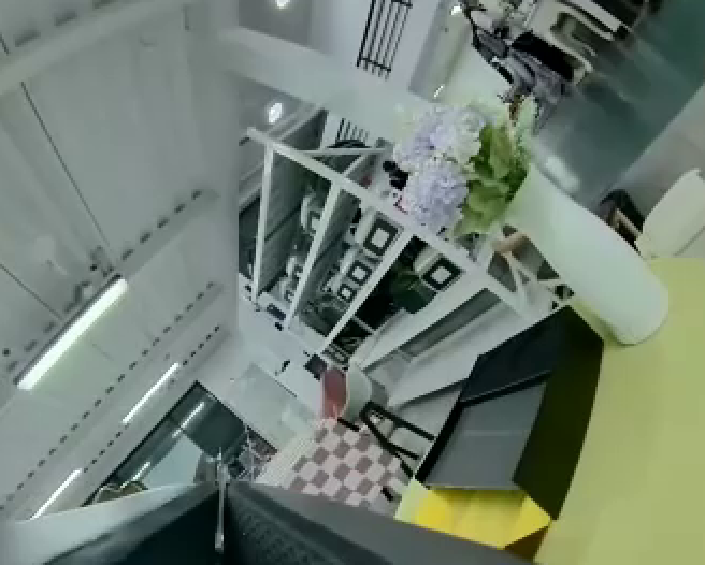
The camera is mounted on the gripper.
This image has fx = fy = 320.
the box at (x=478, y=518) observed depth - 40 cm
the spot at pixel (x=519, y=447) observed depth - 37 cm
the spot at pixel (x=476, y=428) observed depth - 49 cm
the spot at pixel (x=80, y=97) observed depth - 140 cm
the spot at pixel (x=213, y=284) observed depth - 488 cm
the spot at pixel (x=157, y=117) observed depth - 211 cm
